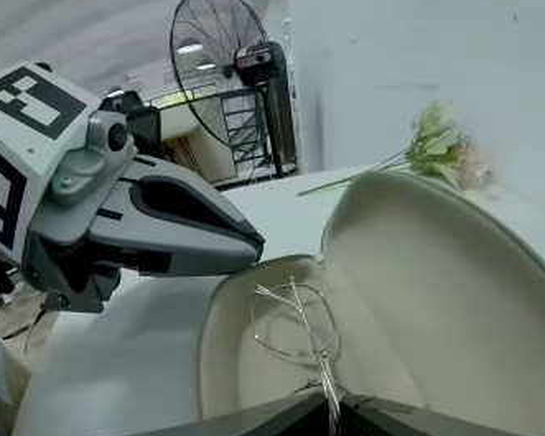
[request] Find the depth of the spot at pixel (x=239, y=134). No need to be exact.
[reply] The depth is 287 centimeters.
[request] How far into the scene is the spot at pixel (x=152, y=134), counting from the camera? No need to be exact.
[reply] About 188 centimeters from the camera.
[request] delta depth the spot at pixel (x=147, y=71) vs the spot at pixel (x=114, y=183)? No need to be exact.
[reply] Around 352 centimeters, I think.
[request] If you measured from the camera, would the spot at pixel (x=496, y=99) or the spot at pixel (x=470, y=114) be closer?
[reply] The spot at pixel (x=496, y=99), I think.
